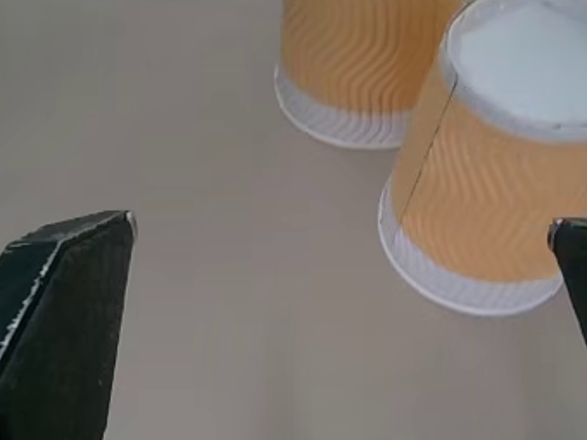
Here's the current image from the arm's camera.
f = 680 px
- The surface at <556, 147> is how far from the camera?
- About 0.163 m.
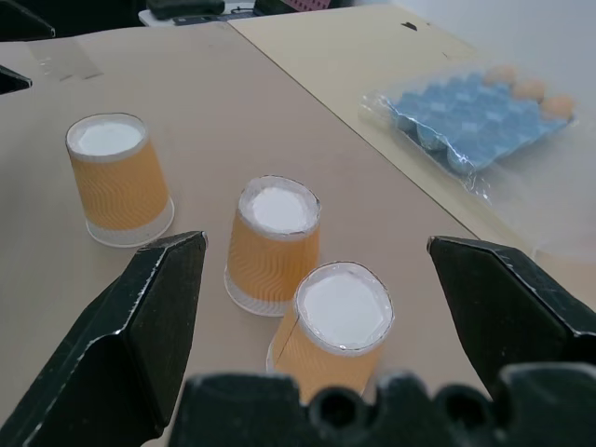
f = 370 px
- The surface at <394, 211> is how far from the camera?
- About 0.374 m.
